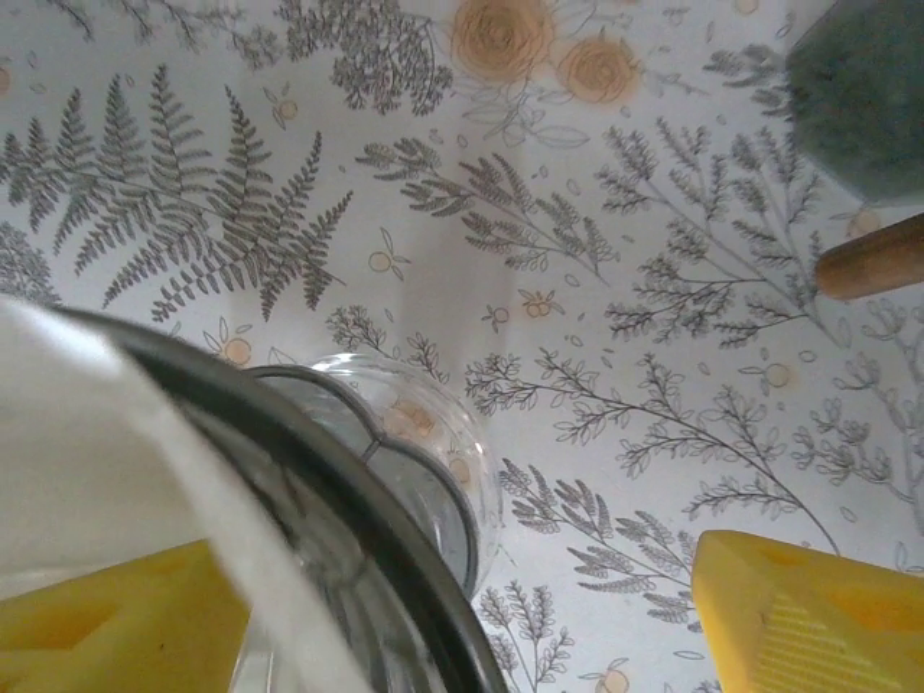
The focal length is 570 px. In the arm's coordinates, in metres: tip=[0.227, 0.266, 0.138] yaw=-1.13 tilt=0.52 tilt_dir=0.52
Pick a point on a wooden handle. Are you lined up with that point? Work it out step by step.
Wooden handle: at (884, 260)
Where the gripper would land: (484, 464)
Offset right in the picture ≈ 0.125 m
Offset up in the picture ≈ 0.066 m
Picture right, in the arm's axes = (cos(yaw), sin(yaw)) = (cos(-1.13), sin(-1.13)) = (0.427, -0.904)
Picture up, in the arm's axes = (-sin(yaw), cos(yaw)) = (0.904, 0.427)
Move = offset right * picture right + offset up * picture up = 0.125 * (0.427, -0.904) + 0.066 * (0.904, 0.427) = (0.113, -0.085) m
New position = tip + move = (0.227, 0.266) + (0.113, -0.085) = (0.340, 0.181) m
Distance to move = sqrt(0.113^2 + (-0.085)^2) = 0.141 m
Lined up (within 0.02 m)? 0.141 >= 0.02, so no
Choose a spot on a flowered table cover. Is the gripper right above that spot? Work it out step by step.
Flowered table cover: at (546, 202)
Where the gripper would land: (484, 464)
Offset right in the picture ≈ 0.027 m
Offset up in the picture ≈ 0.101 m
Picture right, in the arm's axes = (cos(yaw), sin(yaw)) = (cos(-1.13), sin(-1.13)) = (0.427, -0.904)
Picture up, in the arm's axes = (-sin(yaw), cos(yaw)) = (0.904, 0.427)
Move = offset right * picture right + offset up * picture up = 0.027 * (0.427, -0.904) + 0.101 * (0.904, 0.427) = (0.103, 0.019) m
New position = tip + move = (0.227, 0.266) + (0.103, 0.019) = (0.330, 0.285) m
Distance to move = sqrt(0.103^2 + 0.019^2) = 0.105 m
Lined up (within 0.02 m)? 0.105 >= 0.02, so no
